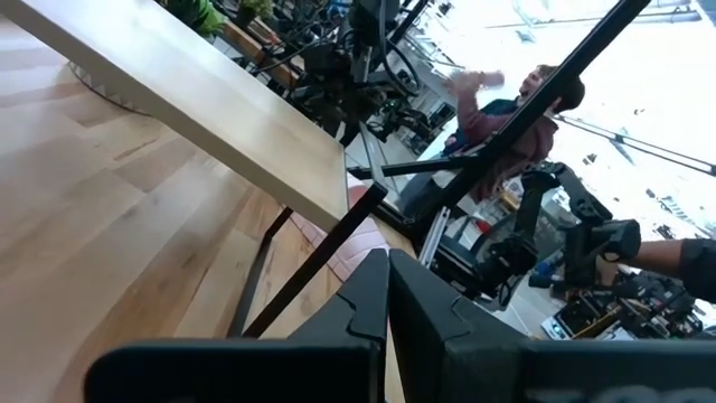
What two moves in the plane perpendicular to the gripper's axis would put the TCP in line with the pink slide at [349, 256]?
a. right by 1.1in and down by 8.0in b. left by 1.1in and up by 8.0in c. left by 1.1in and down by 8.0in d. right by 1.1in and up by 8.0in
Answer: c.
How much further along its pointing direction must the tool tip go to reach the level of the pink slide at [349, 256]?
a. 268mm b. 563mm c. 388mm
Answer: c.
